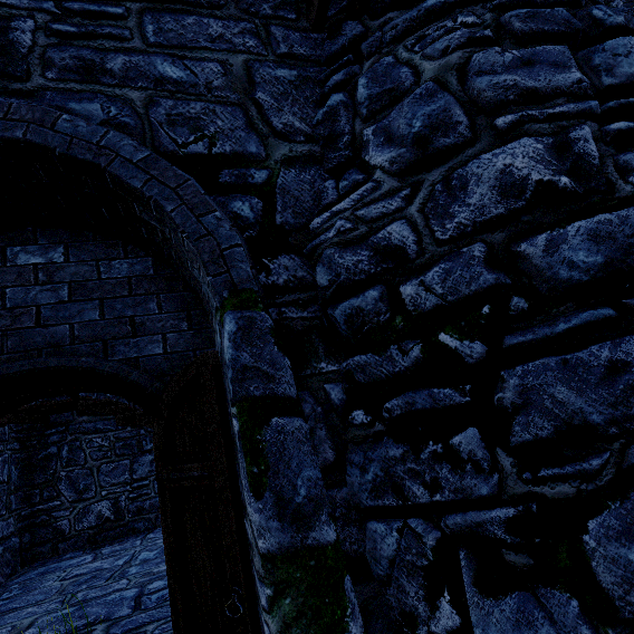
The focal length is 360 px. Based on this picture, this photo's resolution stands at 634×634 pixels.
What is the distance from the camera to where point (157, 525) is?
27.6ft

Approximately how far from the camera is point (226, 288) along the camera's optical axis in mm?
2317

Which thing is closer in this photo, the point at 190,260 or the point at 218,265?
the point at 218,265

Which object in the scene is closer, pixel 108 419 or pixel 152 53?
pixel 152 53

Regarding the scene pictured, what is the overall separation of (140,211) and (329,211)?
1371 mm

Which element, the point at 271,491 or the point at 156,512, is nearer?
the point at 271,491

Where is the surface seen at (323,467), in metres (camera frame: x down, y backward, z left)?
(0.95, -2.21, -0.03)

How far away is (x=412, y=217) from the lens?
228cm

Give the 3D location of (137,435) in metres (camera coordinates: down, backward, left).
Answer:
(3.06, -8.87, 4.61)

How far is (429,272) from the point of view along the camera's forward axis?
219 centimetres

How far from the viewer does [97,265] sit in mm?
3139

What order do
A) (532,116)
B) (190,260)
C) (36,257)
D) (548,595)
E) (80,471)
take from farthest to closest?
(80,471)
(36,257)
(190,260)
(532,116)
(548,595)

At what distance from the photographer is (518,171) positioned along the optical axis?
2.09m

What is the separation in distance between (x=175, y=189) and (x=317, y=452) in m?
1.96

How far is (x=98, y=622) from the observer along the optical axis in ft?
14.3

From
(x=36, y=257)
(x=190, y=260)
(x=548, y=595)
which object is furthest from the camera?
(x=36, y=257)

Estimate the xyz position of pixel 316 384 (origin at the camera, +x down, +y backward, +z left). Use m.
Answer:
(0.45, -2.36, 0.01)

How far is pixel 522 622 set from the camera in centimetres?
171

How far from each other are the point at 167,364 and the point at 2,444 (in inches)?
284

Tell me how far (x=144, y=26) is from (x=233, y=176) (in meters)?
1.42

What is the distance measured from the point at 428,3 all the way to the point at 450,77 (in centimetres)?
88

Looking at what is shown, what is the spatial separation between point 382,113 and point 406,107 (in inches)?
11.8

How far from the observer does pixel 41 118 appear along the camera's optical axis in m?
2.26
